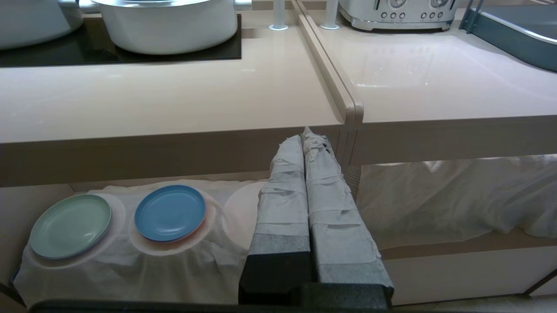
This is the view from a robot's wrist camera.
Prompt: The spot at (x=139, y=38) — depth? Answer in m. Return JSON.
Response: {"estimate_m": 0.605}

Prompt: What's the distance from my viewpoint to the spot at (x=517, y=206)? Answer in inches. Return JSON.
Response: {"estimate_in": 32.5}

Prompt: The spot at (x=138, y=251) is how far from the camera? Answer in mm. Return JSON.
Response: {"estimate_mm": 736}

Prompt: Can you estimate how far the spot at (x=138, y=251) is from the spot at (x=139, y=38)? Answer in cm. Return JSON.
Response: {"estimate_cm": 53.3}

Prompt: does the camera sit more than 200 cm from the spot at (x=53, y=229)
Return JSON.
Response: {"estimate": false}

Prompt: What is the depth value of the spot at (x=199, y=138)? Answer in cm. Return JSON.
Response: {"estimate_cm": 43.6}

